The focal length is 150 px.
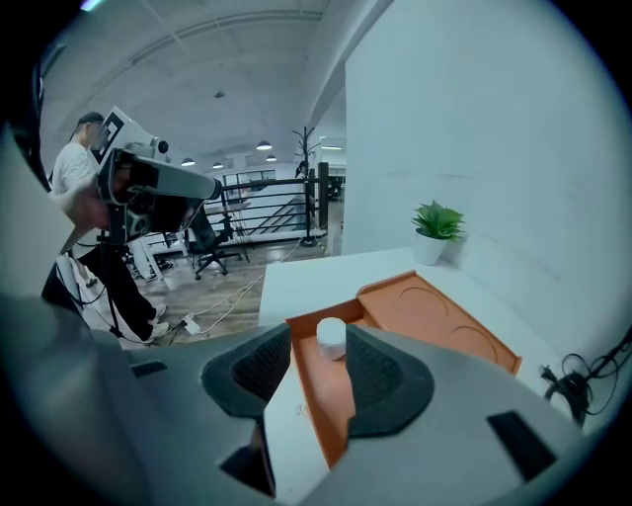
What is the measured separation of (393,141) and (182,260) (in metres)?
3.157

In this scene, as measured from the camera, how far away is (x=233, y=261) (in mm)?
2023

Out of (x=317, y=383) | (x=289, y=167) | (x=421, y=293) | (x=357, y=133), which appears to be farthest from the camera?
(x=289, y=167)

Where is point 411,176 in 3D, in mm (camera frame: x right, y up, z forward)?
(417, 336, 562)

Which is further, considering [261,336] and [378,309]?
[378,309]

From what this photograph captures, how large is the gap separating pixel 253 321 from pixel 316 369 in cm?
116.1

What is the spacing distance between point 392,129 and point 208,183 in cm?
88.2

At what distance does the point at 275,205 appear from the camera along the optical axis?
9.137ft

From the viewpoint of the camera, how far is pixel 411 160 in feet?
1.769

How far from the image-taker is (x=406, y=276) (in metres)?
0.262

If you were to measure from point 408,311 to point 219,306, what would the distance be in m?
1.574

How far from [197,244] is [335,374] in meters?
1.941

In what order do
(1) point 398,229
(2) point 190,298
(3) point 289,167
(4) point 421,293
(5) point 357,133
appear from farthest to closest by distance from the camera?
1. (3) point 289,167
2. (2) point 190,298
3. (5) point 357,133
4. (1) point 398,229
5. (4) point 421,293

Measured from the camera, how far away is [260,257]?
216.4 centimetres

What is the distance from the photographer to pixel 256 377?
6.5cm

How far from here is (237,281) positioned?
1.615 meters

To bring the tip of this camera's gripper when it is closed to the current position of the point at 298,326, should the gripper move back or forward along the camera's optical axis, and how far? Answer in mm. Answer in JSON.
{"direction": "forward", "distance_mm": 117}

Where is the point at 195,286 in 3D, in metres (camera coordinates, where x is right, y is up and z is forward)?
(-1.499, -0.422, 1.485)

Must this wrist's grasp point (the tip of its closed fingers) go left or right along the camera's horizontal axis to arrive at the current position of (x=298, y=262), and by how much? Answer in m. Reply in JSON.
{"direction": "left", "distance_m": 0.055}

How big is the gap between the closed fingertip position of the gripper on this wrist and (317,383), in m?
0.147

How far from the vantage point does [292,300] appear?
0.323m

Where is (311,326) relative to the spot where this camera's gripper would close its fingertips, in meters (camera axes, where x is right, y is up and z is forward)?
(-0.004, -0.072, 0.125)

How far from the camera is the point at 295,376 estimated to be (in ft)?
0.584

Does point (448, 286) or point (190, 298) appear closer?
point (448, 286)

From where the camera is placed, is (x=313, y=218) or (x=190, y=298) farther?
(x=313, y=218)

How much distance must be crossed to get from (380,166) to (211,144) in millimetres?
5016

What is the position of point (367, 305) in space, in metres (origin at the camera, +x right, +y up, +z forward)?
(0.077, -0.084, 0.215)
